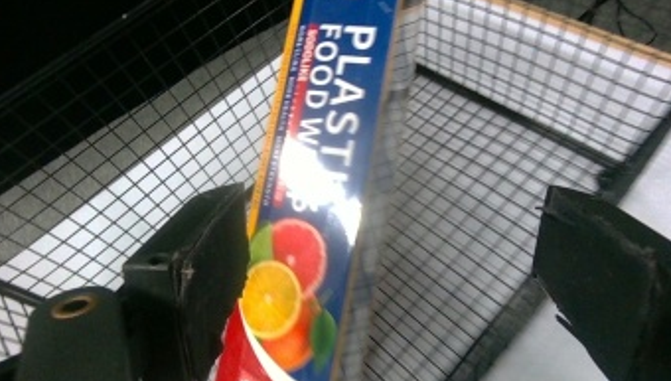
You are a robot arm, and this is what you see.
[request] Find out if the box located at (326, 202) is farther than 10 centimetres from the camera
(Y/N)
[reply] Y
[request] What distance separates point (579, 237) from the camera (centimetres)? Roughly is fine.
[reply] The depth is 8 centimetres.
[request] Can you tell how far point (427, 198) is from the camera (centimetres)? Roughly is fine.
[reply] Roughly 30 centimetres.
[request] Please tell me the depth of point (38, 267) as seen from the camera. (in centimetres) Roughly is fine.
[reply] About 34 centimetres.
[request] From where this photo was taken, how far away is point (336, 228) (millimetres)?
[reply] It's 174 millimetres away.
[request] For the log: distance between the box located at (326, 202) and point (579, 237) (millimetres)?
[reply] Looks like 109 millimetres.
